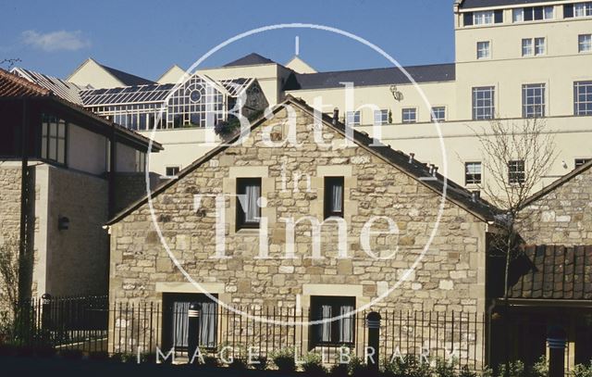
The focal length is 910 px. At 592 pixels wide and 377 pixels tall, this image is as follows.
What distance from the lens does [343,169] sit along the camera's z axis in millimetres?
19734

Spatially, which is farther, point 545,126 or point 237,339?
point 545,126

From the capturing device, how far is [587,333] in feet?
64.1

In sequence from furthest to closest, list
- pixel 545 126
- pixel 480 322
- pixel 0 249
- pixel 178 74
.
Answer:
pixel 178 74, pixel 545 126, pixel 0 249, pixel 480 322

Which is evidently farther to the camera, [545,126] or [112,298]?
[545,126]

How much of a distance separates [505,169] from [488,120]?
283 cm

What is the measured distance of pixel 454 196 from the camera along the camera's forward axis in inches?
766

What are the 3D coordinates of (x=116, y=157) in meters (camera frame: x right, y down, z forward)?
(-6.42, -1.12, 32.47)

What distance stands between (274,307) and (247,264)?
114 cm

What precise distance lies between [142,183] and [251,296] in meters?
12.9

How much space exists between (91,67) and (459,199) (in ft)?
174

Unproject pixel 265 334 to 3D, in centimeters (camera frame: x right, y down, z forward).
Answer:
(-68, 318, 1981)

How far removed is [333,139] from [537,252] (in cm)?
527

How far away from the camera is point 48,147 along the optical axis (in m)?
27.4

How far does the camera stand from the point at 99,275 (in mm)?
30094

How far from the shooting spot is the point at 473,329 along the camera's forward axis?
18.7 m

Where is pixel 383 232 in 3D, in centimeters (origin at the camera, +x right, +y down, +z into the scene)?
(187, 95, 1941)

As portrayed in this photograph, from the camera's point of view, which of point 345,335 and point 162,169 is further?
point 162,169

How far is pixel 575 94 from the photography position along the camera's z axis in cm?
5531

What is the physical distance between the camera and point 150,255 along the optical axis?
20688 mm

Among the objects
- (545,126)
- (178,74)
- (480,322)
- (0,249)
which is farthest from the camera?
(178,74)

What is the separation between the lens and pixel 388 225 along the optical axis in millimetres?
19375

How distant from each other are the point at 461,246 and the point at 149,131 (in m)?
37.8
